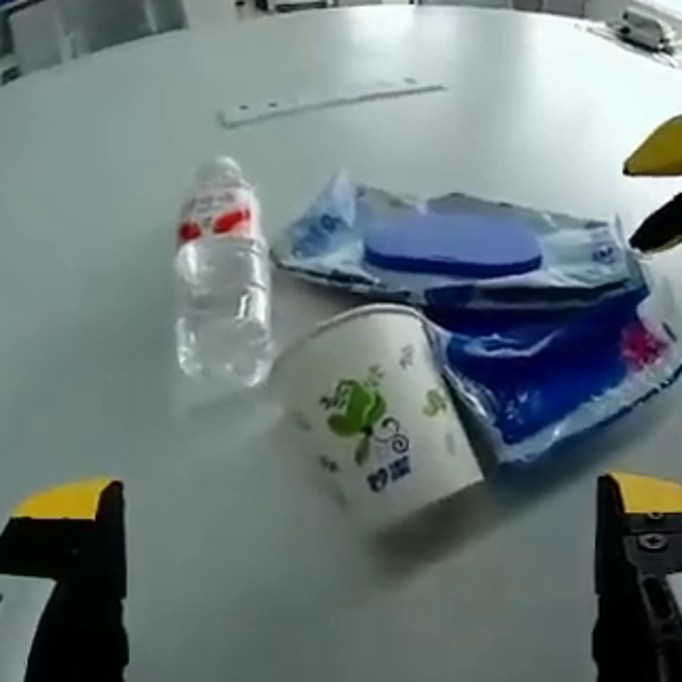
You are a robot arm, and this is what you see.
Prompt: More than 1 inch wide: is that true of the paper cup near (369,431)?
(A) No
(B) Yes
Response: B

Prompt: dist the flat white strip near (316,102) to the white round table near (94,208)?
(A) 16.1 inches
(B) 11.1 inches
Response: B

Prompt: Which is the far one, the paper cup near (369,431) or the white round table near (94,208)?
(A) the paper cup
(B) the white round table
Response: B

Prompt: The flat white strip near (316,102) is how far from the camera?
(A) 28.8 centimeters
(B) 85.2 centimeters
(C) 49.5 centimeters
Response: C

